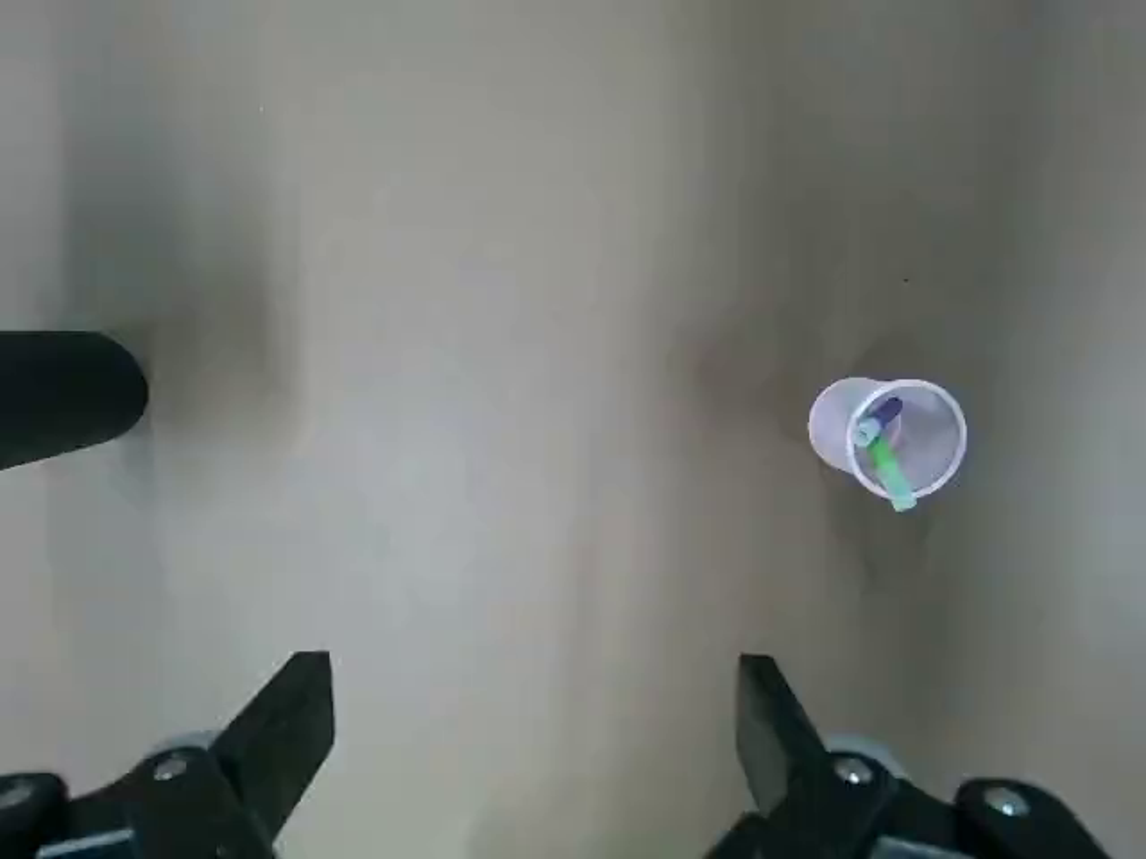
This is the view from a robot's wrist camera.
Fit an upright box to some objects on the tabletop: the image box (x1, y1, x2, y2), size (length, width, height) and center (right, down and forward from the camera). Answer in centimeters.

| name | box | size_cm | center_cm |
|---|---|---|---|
| white plastic cup | [809, 378, 967, 499] | [9.6, 8.7, 9.1] | [24.5, 0.2, 56.1] |

